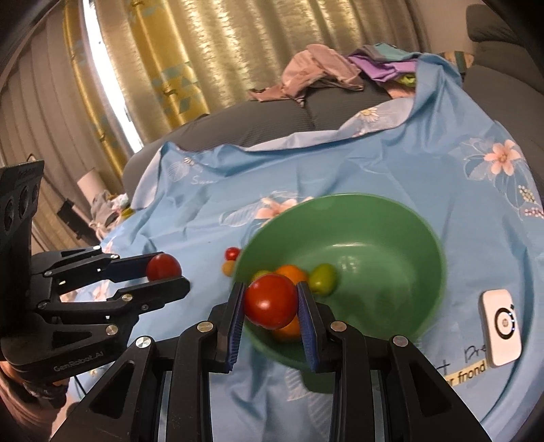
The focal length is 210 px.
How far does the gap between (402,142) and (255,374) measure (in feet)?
1.883

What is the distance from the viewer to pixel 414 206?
0.293 meters

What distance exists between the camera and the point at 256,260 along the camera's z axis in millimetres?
235

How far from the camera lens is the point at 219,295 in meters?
0.285

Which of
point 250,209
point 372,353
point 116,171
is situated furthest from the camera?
point 116,171

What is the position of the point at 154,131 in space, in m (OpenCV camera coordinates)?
(-0.644, -0.561, 0.928)

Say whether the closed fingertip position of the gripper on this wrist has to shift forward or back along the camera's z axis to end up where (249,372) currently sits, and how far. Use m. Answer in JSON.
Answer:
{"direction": "forward", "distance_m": 0.036}

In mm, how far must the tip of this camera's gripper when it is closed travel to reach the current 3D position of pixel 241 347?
99

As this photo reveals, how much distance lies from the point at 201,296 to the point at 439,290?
29.9cm

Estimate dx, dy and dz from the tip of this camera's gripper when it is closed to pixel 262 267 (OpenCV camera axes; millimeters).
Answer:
(-10, 3, 112)

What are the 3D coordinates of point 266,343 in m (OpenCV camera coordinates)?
(-0.003, 0.088, 0.150)

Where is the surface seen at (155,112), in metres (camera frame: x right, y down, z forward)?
(-0.641, -0.672, 0.888)

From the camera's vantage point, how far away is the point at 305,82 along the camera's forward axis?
486 mm

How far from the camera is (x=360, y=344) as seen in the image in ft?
0.211

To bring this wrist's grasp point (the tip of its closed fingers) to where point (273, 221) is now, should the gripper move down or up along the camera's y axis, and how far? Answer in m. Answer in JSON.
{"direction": "up", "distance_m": 0.051}

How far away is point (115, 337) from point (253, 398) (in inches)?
5.84

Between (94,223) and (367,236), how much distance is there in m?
0.984

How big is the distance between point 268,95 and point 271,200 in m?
0.430

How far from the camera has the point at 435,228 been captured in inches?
9.75

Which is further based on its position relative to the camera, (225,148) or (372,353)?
(225,148)

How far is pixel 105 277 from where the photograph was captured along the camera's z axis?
4.77 inches

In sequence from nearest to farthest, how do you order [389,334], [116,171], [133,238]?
[389,334] → [133,238] → [116,171]

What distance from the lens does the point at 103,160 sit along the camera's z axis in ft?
3.259

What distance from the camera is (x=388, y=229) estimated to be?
0.224 meters

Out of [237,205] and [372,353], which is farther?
[237,205]

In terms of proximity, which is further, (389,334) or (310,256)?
(310,256)

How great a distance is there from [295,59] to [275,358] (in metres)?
0.762
